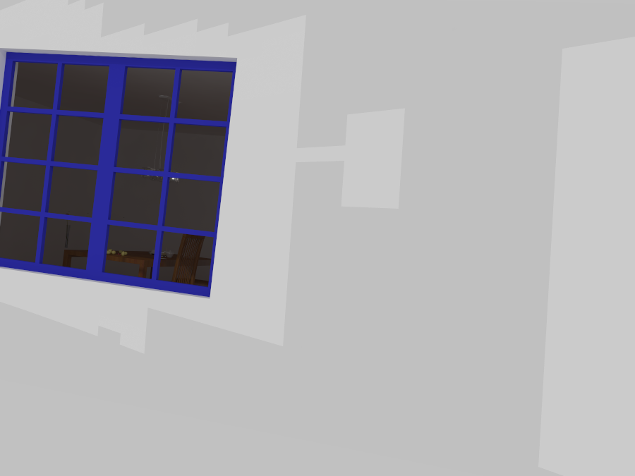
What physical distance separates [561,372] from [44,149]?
24.9ft

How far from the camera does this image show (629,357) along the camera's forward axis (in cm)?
310

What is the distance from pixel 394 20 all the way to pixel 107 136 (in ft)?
6.32

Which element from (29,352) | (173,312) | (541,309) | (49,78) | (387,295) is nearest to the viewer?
(541,309)

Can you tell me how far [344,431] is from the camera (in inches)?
136

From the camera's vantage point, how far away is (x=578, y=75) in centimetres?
321

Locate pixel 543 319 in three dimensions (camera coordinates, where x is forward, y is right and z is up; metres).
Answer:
(3.22, 1.17, -0.42)

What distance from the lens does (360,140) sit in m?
3.49

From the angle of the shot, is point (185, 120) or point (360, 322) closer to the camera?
point (360, 322)

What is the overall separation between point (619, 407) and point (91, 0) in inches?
152

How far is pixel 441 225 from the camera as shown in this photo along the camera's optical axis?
3.37 metres

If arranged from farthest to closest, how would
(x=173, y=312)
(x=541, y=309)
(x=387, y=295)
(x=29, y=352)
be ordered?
(x=29, y=352) → (x=173, y=312) → (x=387, y=295) → (x=541, y=309)

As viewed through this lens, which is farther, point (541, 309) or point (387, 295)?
point (387, 295)

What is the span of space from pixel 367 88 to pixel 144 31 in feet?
4.79

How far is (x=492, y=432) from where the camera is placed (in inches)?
128

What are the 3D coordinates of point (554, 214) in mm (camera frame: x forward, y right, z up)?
(3217, 1226, 120)

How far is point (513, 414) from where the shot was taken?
3.24 meters

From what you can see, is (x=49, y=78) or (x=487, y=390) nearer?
(x=487, y=390)

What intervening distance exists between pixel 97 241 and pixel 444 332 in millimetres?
2233

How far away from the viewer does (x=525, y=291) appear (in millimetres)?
3242

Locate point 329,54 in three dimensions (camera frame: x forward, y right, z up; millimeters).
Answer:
(3556, 70, 1039)

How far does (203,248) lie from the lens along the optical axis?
9376 mm

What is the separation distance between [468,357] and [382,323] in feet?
1.61
